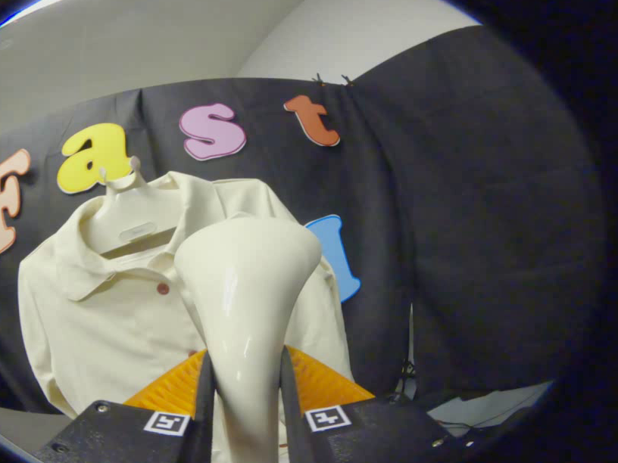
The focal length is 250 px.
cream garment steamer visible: true
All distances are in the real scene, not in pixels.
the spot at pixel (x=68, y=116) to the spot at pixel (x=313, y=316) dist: 91.7 centimeters
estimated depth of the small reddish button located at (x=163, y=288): 22.1 centimeters
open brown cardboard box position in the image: no open brown cardboard box in view
